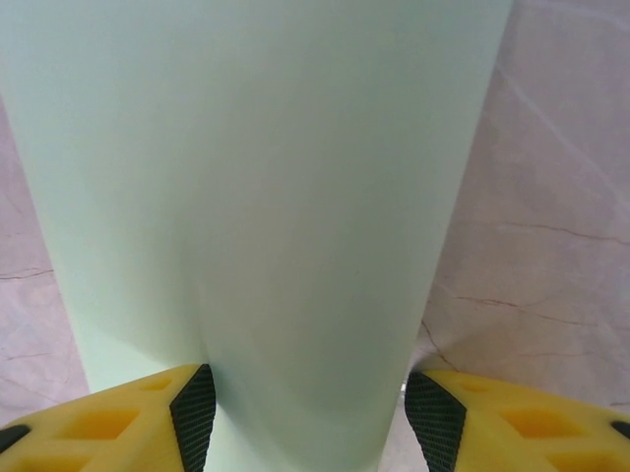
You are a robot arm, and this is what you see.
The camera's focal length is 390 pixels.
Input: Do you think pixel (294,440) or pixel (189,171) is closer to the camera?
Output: pixel (189,171)
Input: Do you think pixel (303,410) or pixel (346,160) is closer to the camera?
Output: pixel (346,160)
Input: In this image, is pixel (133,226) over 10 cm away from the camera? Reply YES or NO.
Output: NO
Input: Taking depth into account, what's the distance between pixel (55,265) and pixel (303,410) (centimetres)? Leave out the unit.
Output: 6.6
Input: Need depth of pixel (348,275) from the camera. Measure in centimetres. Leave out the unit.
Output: 7.1
